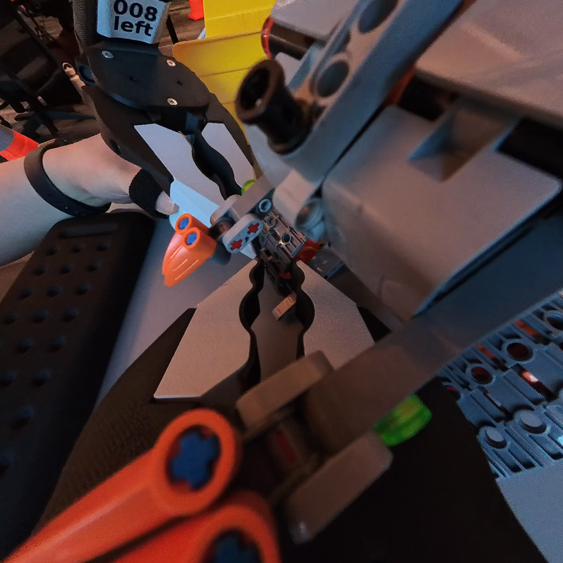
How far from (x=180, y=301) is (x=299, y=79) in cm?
17.2

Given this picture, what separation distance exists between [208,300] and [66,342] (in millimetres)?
135

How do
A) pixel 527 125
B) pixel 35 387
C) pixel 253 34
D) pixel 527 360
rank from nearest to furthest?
pixel 527 125
pixel 527 360
pixel 35 387
pixel 253 34

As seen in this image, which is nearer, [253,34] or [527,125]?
[527,125]

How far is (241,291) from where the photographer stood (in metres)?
0.10

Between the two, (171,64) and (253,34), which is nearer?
(171,64)

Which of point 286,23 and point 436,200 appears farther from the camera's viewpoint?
point 286,23

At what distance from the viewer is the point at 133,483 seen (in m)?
0.04

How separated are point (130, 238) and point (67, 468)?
201mm

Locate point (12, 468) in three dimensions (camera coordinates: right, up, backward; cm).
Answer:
(-14.3, -9.9, -12.5)

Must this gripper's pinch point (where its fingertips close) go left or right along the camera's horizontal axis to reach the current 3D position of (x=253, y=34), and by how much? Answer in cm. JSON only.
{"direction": "left", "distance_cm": 2.2}

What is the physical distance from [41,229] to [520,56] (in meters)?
0.34

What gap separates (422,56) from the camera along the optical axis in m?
0.04

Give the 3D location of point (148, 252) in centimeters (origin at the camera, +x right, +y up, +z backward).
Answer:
(-12.6, 2.8, -22.4)

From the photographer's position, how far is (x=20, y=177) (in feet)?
0.69

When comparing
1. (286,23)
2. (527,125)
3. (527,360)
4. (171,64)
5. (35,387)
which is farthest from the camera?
(171,64)

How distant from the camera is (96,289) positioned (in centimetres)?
18.3

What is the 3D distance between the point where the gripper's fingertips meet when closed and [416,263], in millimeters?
113

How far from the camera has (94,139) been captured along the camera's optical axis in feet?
0.57

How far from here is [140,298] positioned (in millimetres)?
198

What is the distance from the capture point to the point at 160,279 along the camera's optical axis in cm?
20.6

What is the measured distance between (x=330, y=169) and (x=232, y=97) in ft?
0.85

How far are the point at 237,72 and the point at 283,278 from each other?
0.21 m

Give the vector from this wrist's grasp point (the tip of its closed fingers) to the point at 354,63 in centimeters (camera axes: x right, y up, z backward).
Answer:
(1.4, 2.3, 11.4)

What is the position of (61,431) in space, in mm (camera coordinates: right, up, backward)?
(-129, -88, -139)

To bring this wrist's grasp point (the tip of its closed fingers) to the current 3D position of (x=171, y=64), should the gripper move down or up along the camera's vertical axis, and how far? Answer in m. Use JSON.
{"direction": "up", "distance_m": 0.144}

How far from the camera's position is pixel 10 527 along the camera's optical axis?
0.12 m
